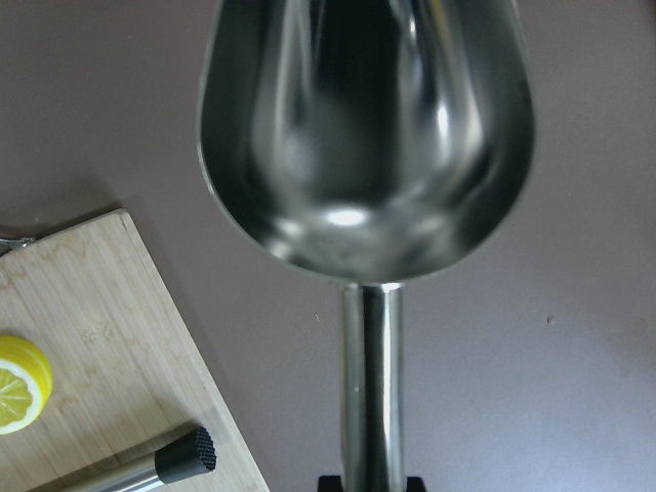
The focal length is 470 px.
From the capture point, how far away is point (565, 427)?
1.391ft

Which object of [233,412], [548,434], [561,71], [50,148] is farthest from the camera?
[548,434]

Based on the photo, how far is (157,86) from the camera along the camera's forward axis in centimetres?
30.7

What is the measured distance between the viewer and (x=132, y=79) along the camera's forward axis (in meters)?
0.304

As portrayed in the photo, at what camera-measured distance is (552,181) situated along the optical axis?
36.1cm

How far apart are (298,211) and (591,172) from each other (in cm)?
31.8

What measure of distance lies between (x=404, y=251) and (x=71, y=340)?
28.8 centimetres

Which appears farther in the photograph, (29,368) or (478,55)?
(29,368)

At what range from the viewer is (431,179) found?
5.22 inches

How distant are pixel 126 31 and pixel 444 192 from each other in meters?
0.257

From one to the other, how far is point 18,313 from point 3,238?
51 mm

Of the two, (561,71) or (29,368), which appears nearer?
(29,368)

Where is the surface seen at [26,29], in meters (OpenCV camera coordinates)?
(-0.186, -0.132, 0.288)

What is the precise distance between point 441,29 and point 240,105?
0.198ft

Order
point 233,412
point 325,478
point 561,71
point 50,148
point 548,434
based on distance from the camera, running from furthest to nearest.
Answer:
1. point 548,434
2. point 233,412
3. point 561,71
4. point 50,148
5. point 325,478

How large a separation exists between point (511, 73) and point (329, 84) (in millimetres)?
87

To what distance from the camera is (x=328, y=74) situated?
132mm

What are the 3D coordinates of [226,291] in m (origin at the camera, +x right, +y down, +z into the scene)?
(-0.076, 0.035, 0.349)

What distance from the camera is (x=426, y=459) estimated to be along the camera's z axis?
41.2 centimetres

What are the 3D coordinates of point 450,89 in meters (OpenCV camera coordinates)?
(0.034, -0.043, 0.133)

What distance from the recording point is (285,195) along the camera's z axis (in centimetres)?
13.1

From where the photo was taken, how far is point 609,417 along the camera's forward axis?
1.404 ft

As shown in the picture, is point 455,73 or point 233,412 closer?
point 455,73
